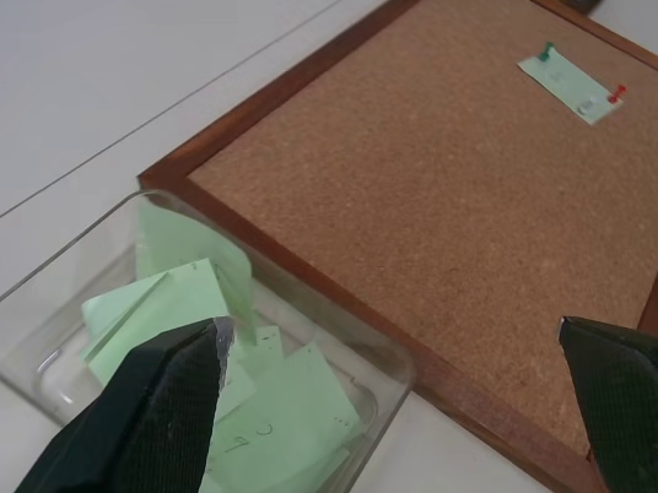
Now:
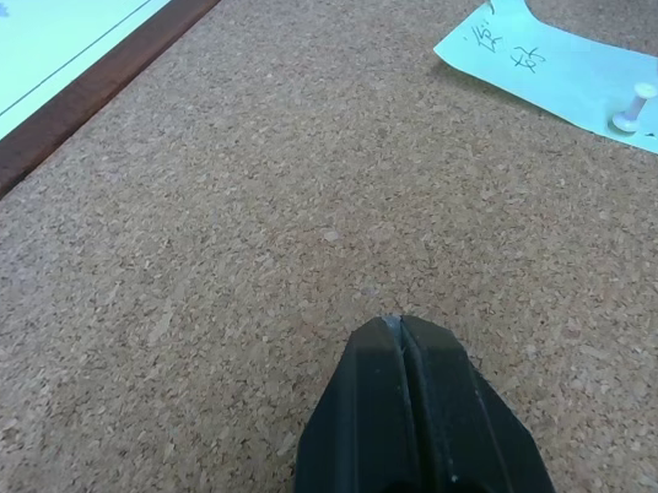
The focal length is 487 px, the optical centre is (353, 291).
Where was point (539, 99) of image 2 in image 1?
[555, 91]
